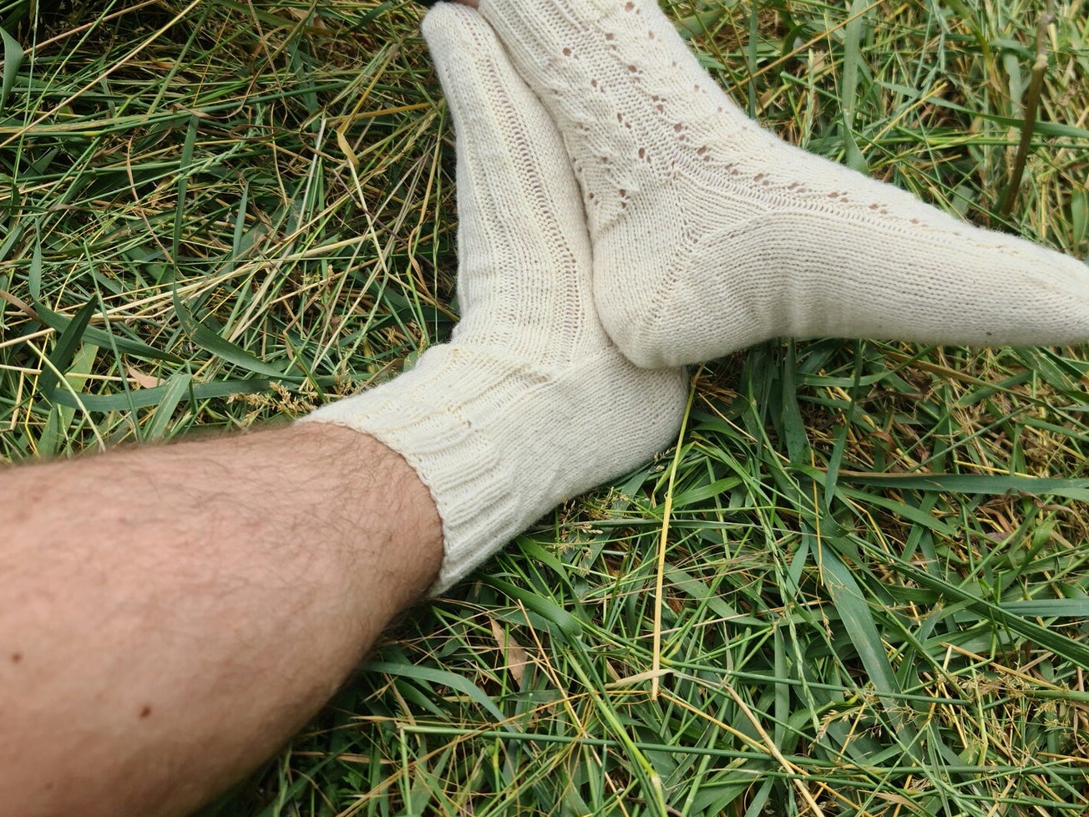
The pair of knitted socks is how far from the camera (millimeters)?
771
